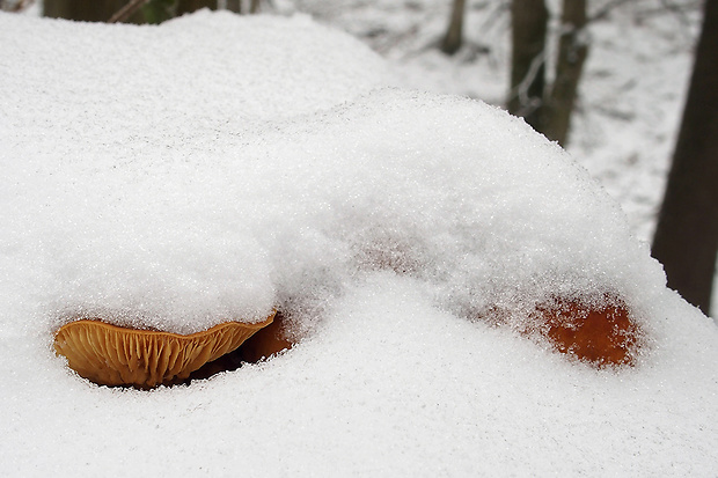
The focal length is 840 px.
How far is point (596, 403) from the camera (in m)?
0.186
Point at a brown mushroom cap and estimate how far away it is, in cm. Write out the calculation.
Position in the image: (145, 350)
Edge pixels: (57, 352), (272, 320)
Size in pixels = √((272 - 57)² + (352 - 320)²) = 217 px
Actual size ≈ 5.0 cm
Depth = focal length × actual size / size in pixels = 840 × 5.0 / 217 = 19.4 cm
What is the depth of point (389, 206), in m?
0.204
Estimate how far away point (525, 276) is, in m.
0.199
